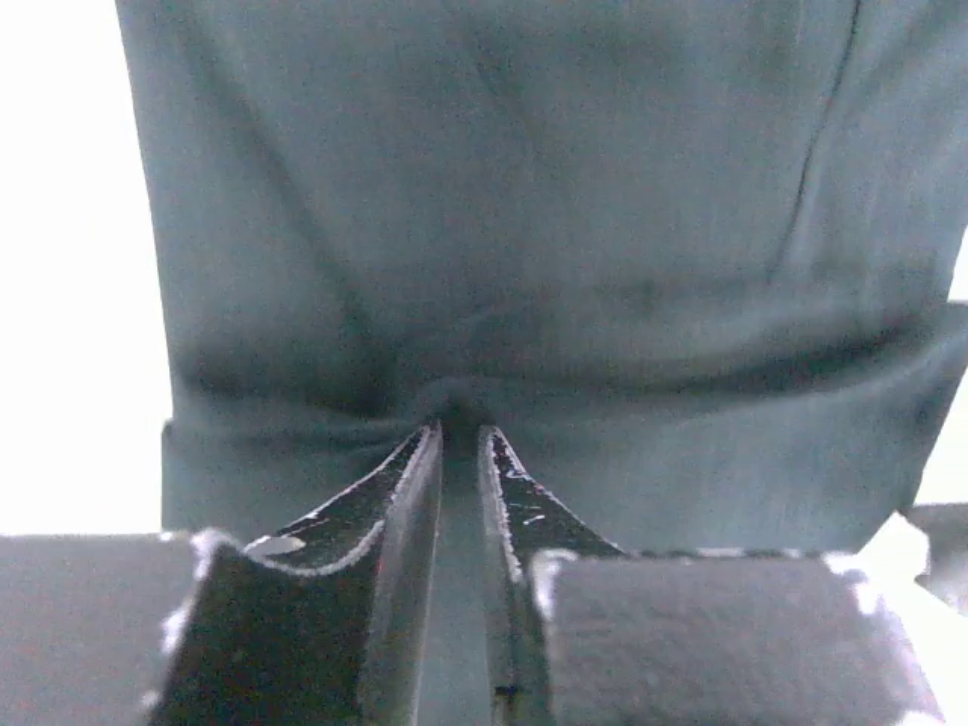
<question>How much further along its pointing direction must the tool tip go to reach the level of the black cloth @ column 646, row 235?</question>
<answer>The black cloth @ column 646, row 235 is 5.2 centimetres ahead.</answer>
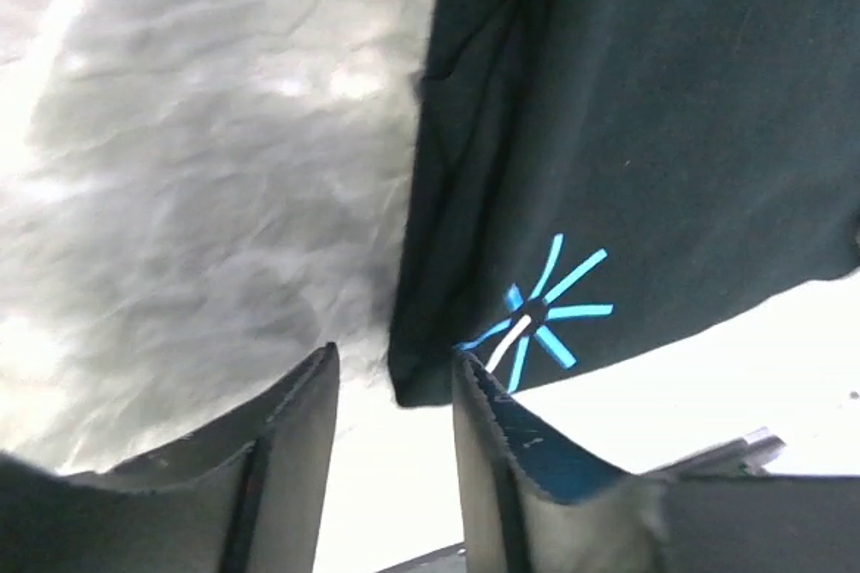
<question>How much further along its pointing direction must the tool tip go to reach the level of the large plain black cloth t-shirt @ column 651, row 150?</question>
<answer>The large plain black cloth t-shirt @ column 651, row 150 is 6.0 centimetres ahead.</answer>
